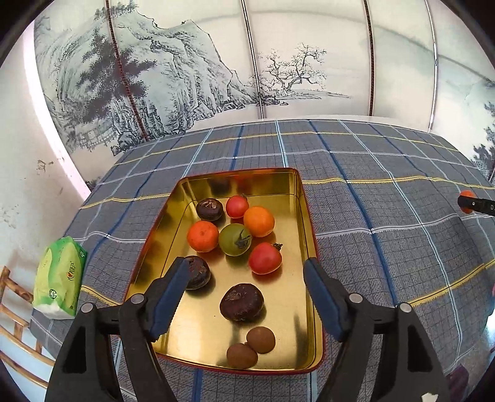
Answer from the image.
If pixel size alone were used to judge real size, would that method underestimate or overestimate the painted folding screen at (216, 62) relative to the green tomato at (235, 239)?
Underestimate.
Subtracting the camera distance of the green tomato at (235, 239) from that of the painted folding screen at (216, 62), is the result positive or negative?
Positive.
